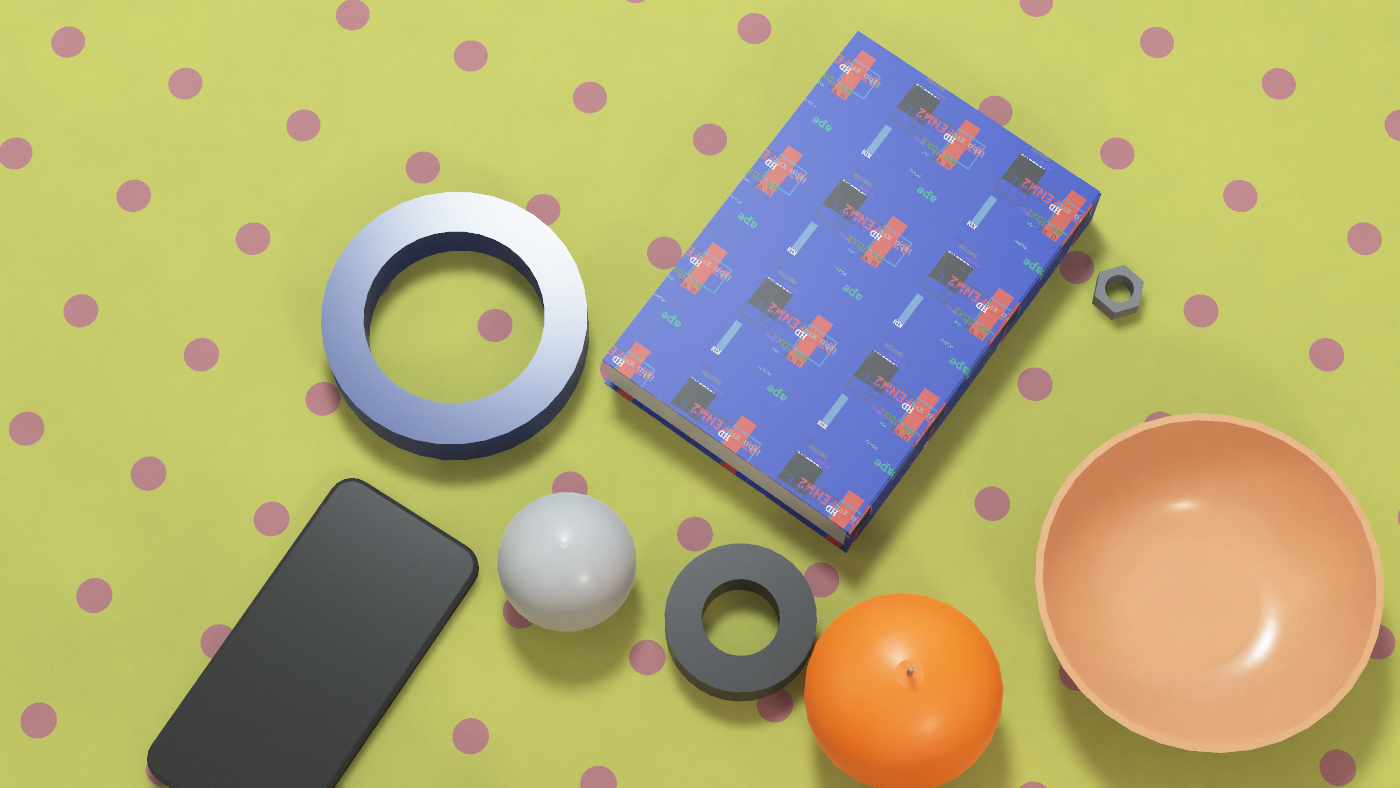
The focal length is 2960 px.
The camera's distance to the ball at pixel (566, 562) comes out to 1.18 m.
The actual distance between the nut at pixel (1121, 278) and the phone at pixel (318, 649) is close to 0.37 m.
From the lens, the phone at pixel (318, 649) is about 1.22 m away.
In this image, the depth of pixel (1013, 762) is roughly 1.21 m.
